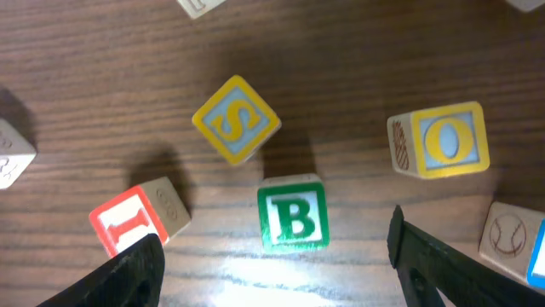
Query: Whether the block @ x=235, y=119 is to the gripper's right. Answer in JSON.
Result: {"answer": false}
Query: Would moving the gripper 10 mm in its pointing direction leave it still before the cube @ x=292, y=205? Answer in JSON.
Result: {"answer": true}
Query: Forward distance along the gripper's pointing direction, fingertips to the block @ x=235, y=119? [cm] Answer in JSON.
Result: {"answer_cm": 4.5}
